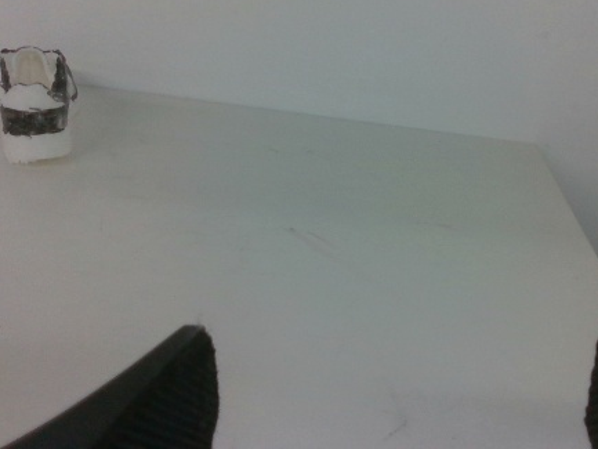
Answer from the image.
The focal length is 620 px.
**Question:** quick check: the shoe @ [33, 104] left or right of the tool tip
**Answer:** Hmm, left.

**Question:** How far forward must the end effector still travel before its fingertips draw even with the shoe @ [33, 104]?
**Answer:** The shoe @ [33, 104]: 35.0 cm.

